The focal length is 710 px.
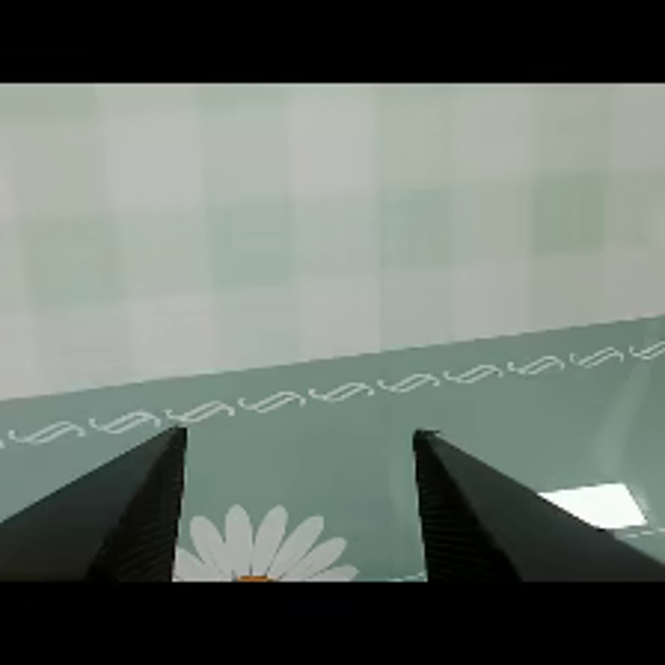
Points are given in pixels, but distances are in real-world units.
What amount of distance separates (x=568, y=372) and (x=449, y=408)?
0.225 ft

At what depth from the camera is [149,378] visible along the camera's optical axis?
33.0cm

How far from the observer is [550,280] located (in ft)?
1.18

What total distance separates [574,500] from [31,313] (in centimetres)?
30.1

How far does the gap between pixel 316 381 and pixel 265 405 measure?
27 millimetres

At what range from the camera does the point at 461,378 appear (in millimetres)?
362

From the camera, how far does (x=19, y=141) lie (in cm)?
28.9

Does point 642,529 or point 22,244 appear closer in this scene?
point 22,244

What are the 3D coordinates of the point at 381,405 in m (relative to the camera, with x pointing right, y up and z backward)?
(0.036, -0.031, -0.357)

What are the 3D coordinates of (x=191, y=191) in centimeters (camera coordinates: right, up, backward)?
(-5.2, 6.6, -31.1)

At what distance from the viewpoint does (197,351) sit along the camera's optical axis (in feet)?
1.08

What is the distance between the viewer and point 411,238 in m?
0.34

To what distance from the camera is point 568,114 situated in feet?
1.12

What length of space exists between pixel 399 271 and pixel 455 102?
82 mm

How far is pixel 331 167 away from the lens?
0.32 metres

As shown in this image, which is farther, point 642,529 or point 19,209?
point 642,529

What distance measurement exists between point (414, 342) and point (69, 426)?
0.17 metres

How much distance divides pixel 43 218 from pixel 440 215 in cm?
17.9

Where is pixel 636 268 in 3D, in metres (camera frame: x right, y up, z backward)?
(0.170, 0.039, -0.371)

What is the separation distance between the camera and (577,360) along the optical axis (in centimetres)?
37.7

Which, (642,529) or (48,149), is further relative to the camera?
(642,529)
